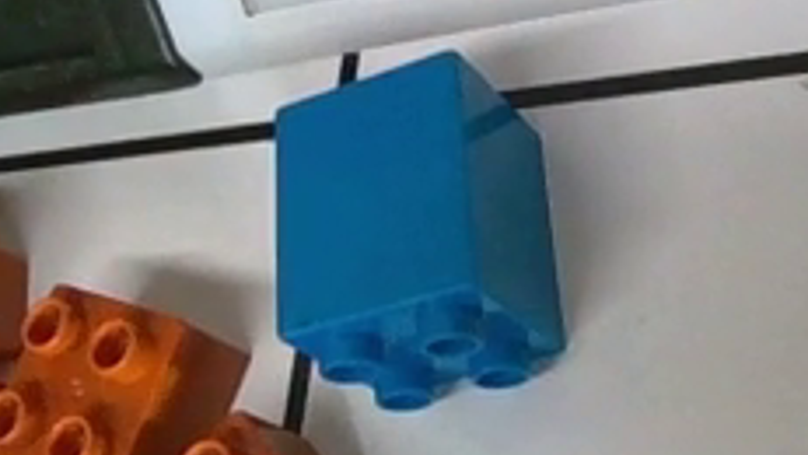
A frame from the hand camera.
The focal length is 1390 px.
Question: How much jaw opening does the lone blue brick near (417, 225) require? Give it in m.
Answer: 0.042 m.

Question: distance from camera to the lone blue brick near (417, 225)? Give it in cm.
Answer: 19.3 cm.

